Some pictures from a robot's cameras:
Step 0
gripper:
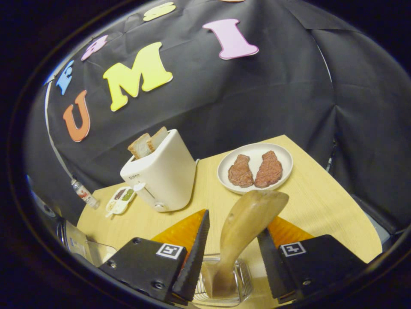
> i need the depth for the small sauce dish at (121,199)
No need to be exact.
18 in
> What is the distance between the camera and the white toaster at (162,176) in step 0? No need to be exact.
11 in
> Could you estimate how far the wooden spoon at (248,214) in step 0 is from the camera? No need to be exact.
3 in
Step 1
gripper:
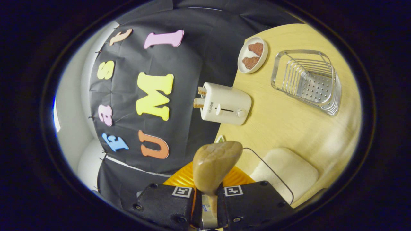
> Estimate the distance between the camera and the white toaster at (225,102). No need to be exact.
13 in
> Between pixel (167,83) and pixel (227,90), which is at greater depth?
Pixel (167,83)
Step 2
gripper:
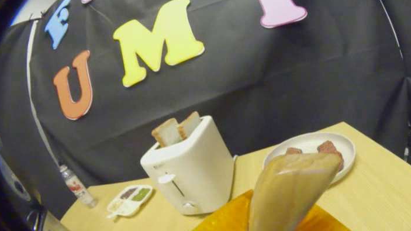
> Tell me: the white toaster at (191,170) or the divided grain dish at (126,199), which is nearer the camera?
The white toaster
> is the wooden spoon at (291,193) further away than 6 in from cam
Nope
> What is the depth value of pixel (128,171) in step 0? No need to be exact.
11 in
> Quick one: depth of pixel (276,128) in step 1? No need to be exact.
9 in
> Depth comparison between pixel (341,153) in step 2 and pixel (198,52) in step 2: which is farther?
Pixel (198,52) in step 2
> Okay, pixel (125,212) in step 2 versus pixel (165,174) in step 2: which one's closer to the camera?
Pixel (165,174) in step 2
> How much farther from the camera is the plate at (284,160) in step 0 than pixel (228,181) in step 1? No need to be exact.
10 in
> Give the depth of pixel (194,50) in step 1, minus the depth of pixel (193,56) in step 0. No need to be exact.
4 in
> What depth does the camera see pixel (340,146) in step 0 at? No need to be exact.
19 in
